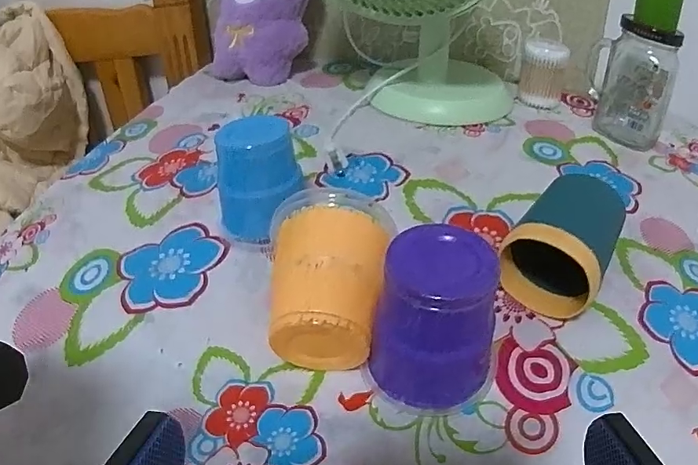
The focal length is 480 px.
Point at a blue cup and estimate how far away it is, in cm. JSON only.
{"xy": [255, 178], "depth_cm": 30.9}
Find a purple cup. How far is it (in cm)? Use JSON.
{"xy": [434, 319], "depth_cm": 21.1}
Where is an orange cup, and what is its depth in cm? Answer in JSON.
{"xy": [323, 284], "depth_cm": 24.3}
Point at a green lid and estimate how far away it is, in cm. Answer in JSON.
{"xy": [659, 5], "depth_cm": 37.6}
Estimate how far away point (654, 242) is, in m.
0.359
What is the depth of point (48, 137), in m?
0.666
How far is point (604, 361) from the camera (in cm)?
27.4
